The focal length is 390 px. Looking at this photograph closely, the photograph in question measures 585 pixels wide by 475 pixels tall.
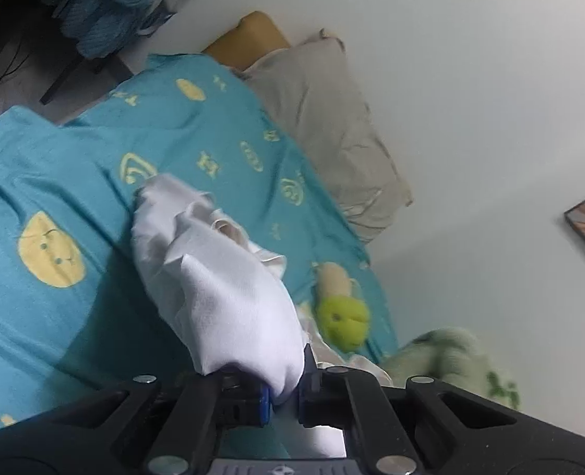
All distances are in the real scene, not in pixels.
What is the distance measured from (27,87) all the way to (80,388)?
993mm

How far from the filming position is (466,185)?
1463 mm

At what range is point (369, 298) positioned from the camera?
117.4cm

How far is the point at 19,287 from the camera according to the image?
24.8 centimetres

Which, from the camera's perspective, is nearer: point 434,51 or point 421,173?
point 434,51

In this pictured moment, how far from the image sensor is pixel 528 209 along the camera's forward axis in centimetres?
133.0

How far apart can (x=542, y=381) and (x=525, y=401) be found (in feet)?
0.253

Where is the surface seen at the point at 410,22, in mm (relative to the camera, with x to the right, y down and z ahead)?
(410, -748, 1157)

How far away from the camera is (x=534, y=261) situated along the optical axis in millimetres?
1159

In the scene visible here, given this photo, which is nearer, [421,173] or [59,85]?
[59,85]

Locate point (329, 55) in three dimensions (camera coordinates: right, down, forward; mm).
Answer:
(118, -583, 1143)

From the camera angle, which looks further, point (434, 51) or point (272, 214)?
point (434, 51)

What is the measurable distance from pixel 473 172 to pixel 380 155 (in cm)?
45.4

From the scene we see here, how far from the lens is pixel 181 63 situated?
843 mm

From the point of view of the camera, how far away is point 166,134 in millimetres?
558

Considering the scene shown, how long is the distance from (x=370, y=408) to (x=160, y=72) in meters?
0.812

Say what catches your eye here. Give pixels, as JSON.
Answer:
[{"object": "crumpled white cotton garment", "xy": [222, 293]}]

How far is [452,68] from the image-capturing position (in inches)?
48.30
